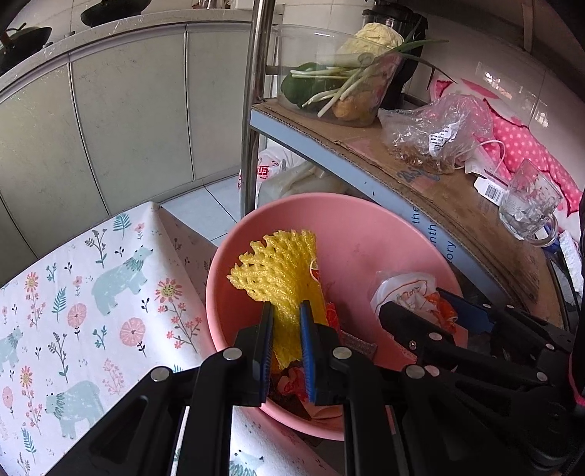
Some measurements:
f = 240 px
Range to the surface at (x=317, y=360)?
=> 7.5 centimetres
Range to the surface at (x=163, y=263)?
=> 16.5 centimetres
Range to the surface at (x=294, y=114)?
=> 35.5 centimetres
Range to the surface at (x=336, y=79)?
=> 30.1 centimetres
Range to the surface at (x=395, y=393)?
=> 6.1 centimetres
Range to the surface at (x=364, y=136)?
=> 33.0 centimetres
